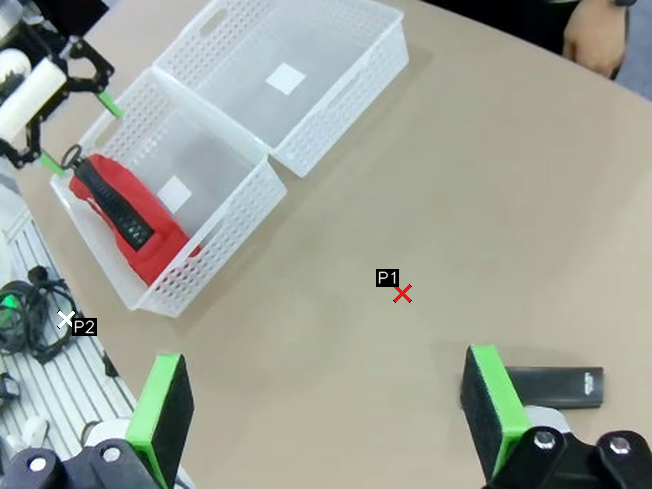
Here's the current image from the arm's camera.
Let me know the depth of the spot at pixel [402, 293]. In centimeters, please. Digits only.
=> 47.7
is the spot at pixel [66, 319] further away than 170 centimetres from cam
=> no
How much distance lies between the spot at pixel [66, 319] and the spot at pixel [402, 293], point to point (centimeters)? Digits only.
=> 63.8
